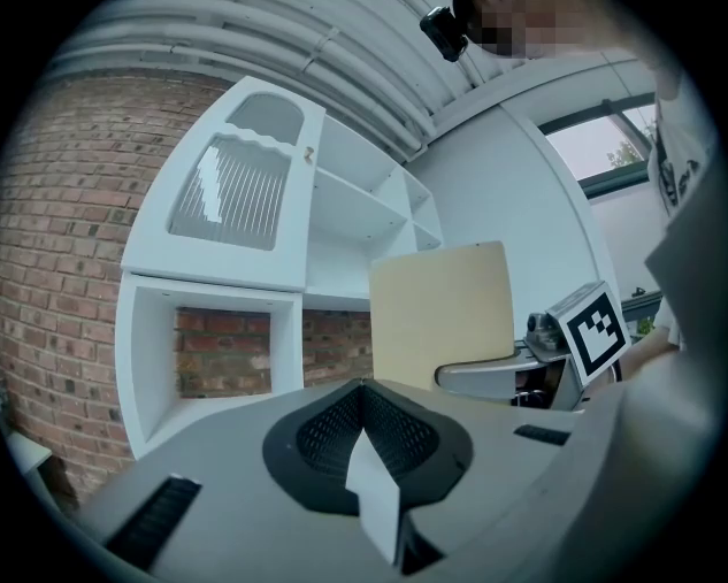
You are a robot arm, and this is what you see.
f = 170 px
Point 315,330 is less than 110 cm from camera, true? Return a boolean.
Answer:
True
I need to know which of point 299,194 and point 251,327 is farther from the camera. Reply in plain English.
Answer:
The more distant is point 251,327.
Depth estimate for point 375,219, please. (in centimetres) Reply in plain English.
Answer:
I'd estimate 61.5 cm.
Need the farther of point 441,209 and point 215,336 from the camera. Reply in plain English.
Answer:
The more distant is point 441,209.
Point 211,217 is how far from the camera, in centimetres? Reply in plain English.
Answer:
Roughly 21.6 cm.
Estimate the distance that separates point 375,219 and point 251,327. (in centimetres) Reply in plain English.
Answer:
The distance is about 56.6 cm.
